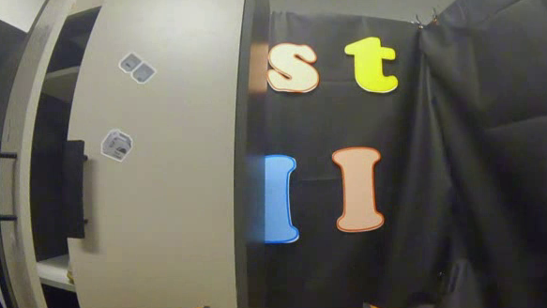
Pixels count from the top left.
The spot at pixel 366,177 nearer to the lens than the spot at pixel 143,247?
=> no
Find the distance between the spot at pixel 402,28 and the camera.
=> 43.3 inches
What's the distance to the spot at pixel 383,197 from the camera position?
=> 38.5 inches
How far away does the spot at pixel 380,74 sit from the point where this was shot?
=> 41.5 inches
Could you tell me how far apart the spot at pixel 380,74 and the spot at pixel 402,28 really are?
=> 12.2 inches
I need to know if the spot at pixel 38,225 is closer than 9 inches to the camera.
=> no
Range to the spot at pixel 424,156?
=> 38.8 inches
